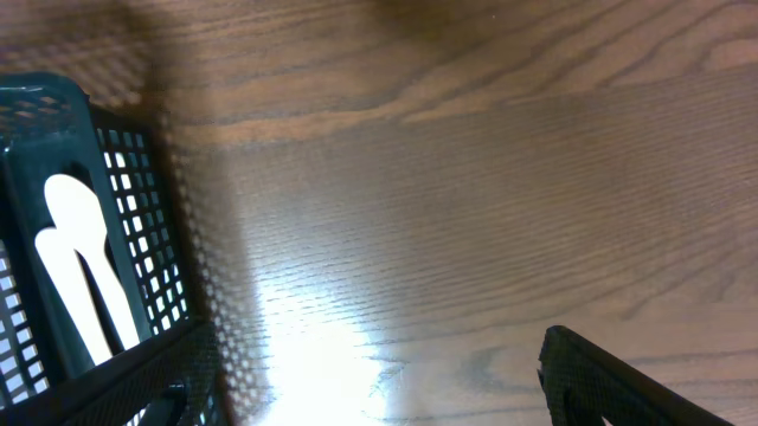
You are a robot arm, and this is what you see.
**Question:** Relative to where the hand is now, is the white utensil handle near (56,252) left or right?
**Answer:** left

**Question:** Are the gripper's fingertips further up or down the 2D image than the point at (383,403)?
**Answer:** up

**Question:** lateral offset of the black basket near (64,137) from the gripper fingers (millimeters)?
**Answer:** 207 mm to the left

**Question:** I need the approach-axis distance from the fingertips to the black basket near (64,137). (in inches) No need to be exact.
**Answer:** about 7 in

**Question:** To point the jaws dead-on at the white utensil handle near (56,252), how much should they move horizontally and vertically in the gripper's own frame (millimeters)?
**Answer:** 215 mm to the left; 60 mm down

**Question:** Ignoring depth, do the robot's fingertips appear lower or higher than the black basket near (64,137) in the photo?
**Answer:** lower

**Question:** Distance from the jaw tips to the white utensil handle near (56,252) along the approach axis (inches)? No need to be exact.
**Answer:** about 6 in

